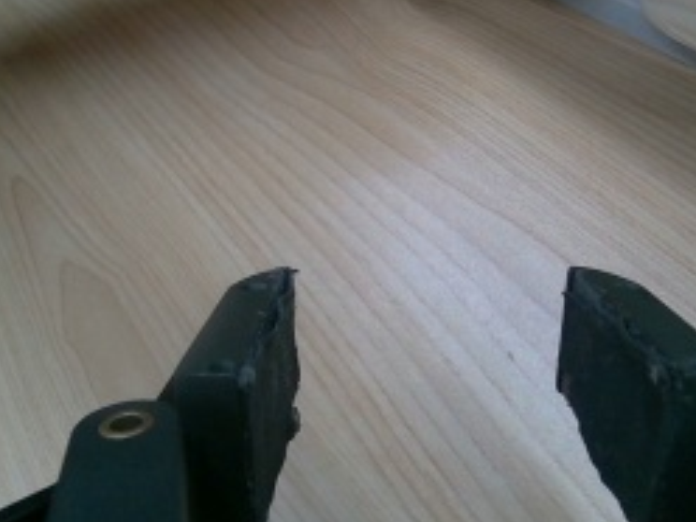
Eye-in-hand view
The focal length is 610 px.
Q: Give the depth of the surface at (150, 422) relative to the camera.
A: Around 7.0 centimeters
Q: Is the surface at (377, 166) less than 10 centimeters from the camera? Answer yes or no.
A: No
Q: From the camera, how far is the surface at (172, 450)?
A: Around 6.6 centimeters
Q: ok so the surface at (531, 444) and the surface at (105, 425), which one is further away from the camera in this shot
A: The surface at (531, 444)
